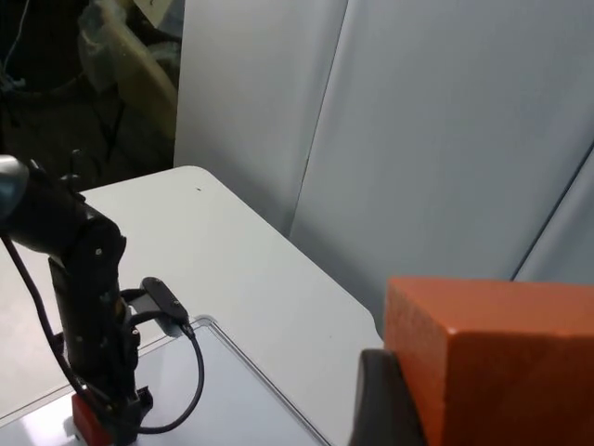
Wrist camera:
1. Who's farther from the camera here, the orange cube at x=502, y=362 or the point at x=27, y=45?
point at x=27, y=45
2. Can you tell me which is farther away, the point at x=483, y=387 or the point at x=276, y=213?
point at x=276, y=213
3. How far away from the viewer does the point at x=152, y=145 sit (centimetres)? Roughly is fine.
242
4. What distance separates the point at x=276, y=213 from the point at x=144, y=251 (centimetres)? Roughly is fine.
29
